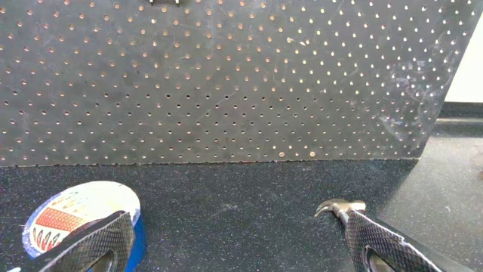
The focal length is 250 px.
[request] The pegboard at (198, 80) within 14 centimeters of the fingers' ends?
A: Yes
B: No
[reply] B: No
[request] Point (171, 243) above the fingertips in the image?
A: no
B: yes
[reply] A: no
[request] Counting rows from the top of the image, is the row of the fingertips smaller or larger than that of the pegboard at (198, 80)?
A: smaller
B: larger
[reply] B: larger
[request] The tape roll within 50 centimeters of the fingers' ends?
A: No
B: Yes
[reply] B: Yes
